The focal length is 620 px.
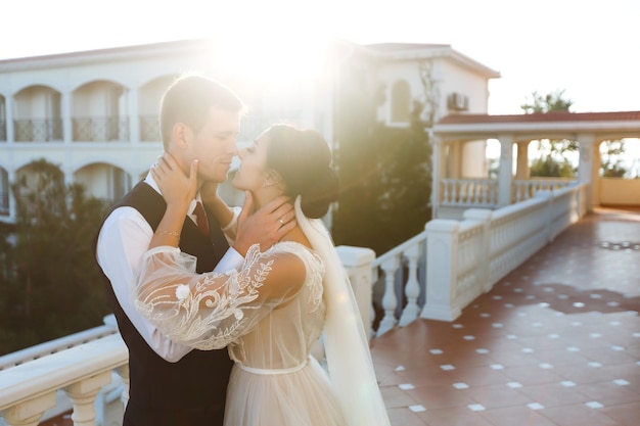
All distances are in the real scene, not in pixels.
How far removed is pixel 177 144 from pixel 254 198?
368 millimetres

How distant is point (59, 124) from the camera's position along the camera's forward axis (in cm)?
2444

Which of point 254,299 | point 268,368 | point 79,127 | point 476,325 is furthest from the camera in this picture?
point 79,127

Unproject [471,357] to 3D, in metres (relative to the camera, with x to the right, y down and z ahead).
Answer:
(1.48, 1.41, 6.06)

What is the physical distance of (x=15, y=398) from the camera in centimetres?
214

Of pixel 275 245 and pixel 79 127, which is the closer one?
pixel 275 245

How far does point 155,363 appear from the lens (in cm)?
206

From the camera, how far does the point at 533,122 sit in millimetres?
20594

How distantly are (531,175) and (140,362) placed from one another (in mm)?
31073

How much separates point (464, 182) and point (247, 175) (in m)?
19.7

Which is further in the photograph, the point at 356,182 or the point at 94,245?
the point at 356,182

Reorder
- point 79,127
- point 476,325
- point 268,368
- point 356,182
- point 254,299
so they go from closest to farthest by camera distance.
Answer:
point 254,299
point 268,368
point 476,325
point 356,182
point 79,127

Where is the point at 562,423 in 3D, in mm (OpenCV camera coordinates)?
(1764, 1530, 4512)

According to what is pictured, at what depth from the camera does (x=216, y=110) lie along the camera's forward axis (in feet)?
6.87

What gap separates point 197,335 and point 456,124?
2019cm

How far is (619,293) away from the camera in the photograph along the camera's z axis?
29.7 feet

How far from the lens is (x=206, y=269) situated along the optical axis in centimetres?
221

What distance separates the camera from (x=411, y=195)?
20.9 m

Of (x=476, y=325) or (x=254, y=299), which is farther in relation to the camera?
(x=476, y=325)

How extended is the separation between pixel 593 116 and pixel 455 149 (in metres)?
5.46

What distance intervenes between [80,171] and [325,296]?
23.7 metres

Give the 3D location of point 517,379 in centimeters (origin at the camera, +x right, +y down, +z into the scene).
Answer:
(173, 145, 542)

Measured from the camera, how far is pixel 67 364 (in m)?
2.37
